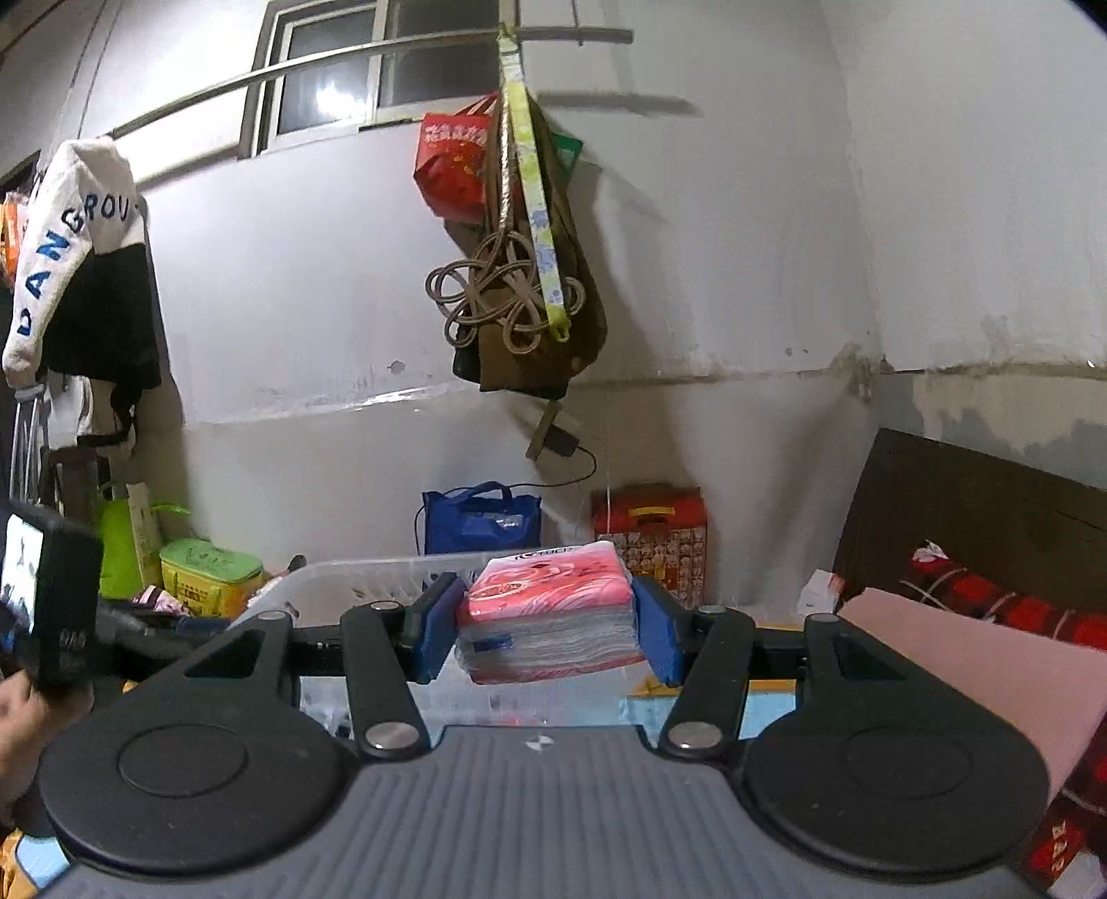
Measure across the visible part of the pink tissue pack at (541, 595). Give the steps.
Actual span ≈ 3.5 cm
Opposite edges: (535, 550), (553, 677)
Span in the image = √((553 - 535)² + (677 - 550)²) = 128 px
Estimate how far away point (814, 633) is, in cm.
8.0
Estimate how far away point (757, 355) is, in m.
1.11
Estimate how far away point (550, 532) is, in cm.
116.8
